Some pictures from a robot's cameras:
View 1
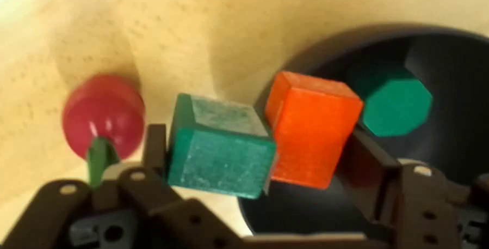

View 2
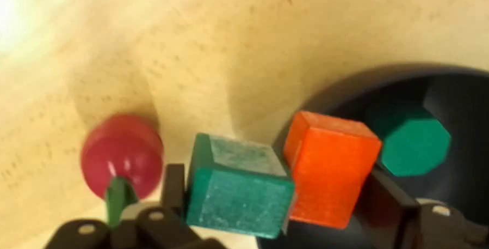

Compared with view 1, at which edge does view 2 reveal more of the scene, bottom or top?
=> Top.
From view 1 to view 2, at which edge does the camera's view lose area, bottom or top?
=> Bottom.
